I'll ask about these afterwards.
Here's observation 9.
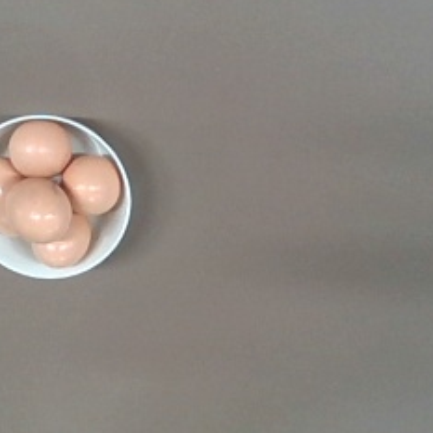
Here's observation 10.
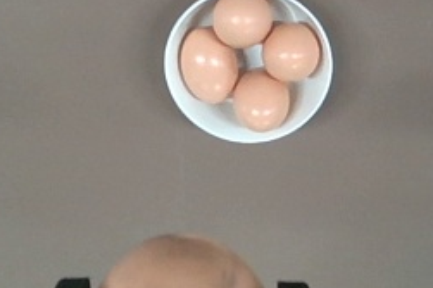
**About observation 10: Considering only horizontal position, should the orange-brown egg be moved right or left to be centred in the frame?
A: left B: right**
A

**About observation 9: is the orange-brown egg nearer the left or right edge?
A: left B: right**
A

